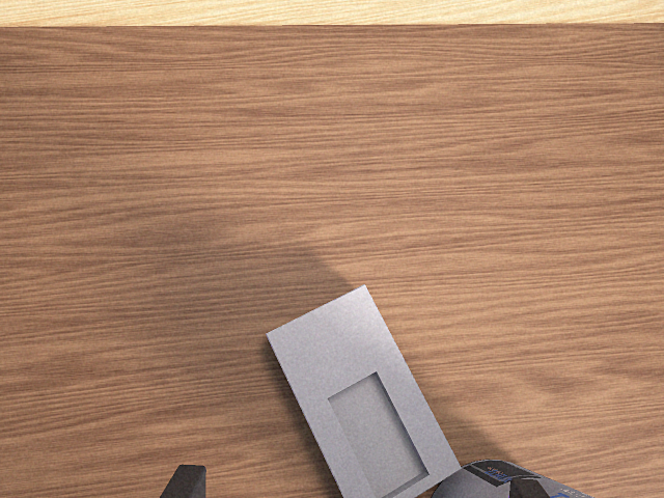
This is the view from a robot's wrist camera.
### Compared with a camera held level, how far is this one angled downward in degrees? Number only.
75

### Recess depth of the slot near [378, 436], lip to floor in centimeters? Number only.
0.7

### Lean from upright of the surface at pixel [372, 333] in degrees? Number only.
90

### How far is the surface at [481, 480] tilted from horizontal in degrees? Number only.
90

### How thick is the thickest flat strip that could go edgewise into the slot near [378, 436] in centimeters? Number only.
2.6

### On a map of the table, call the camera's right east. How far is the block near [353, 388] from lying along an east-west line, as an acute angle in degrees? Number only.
63

